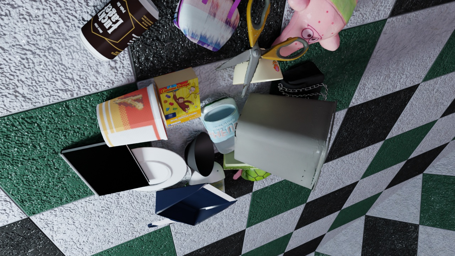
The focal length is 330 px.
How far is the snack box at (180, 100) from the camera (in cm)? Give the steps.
Edges: (174, 72), (186, 121)
Actual size ≈ 11.8 cm
Size in the image = √((186 - 174)² + (121 - 72)²) = 50 px
Distance from the camera = focal length × actual size / size in the image = 330 × 11.8 / 50 = 77.9 cm
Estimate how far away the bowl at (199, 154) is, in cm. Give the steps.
Edges: (203, 131), (203, 176)
Actual size ≈ 12.6 cm
Size in the image = 176 - 131 = 45 px
Distance from the camera = focal length × actual size / size in the image = 330 × 12.6 / 45 = 92.4 cm
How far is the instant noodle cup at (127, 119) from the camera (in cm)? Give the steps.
Edges: (99, 127), (160, 111)
Actual size ≈ 13.5 cm
Size in the image = √((160 - 99)² + (127 - 111)²) = 63 px
Distance from the camera = focal length × actual size / size in the image = 330 × 13.5 / 63 = 70.7 cm
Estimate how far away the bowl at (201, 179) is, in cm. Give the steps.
Edges: (188, 181), (223, 170)
Actual size ≈ 11.3 cm
Size in the image = √((223 - 188)² + (181 - 170)²) = 37 px
Distance from the camera = focal length × actual size / size in the image = 330 × 11.3 / 37 = 100.8 cm
